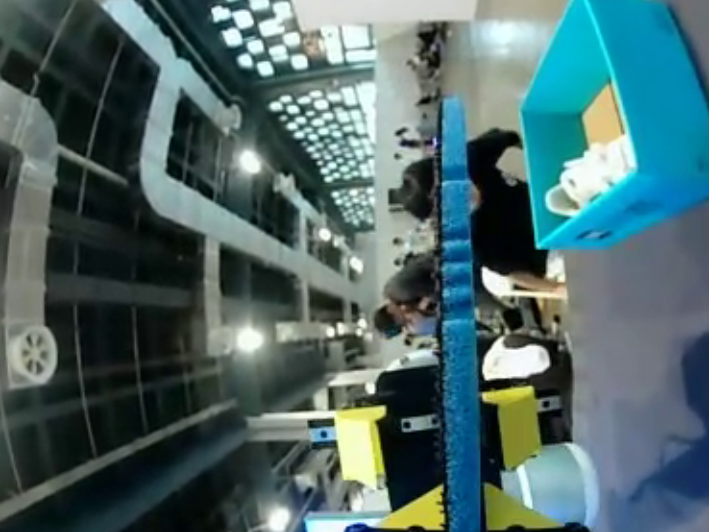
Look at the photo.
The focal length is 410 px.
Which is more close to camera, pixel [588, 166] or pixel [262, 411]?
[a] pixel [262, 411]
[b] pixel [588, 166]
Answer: [b]
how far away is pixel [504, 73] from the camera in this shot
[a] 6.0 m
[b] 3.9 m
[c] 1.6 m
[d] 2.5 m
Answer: [b]
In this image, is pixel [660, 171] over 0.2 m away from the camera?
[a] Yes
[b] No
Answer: [a]
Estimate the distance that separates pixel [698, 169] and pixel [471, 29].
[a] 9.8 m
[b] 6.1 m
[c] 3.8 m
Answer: [b]
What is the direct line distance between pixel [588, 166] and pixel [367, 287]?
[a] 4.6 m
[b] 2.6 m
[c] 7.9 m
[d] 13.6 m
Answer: [c]
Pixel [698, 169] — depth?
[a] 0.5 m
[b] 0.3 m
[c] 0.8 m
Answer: [b]
